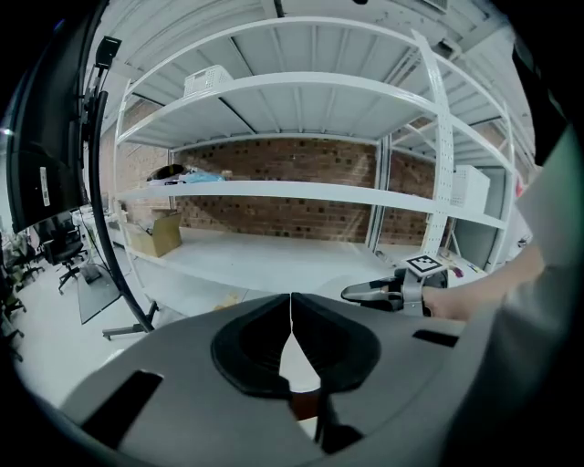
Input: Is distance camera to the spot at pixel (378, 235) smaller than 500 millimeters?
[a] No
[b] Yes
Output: a
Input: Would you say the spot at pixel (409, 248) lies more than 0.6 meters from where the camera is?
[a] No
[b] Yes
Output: b
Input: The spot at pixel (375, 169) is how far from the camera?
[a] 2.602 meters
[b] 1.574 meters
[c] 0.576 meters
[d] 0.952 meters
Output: d
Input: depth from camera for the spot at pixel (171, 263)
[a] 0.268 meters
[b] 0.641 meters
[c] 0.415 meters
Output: b
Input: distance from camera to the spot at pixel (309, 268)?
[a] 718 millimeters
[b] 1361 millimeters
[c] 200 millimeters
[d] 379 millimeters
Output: a
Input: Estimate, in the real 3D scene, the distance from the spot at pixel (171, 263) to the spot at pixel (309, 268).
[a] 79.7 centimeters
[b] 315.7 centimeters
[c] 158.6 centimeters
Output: a
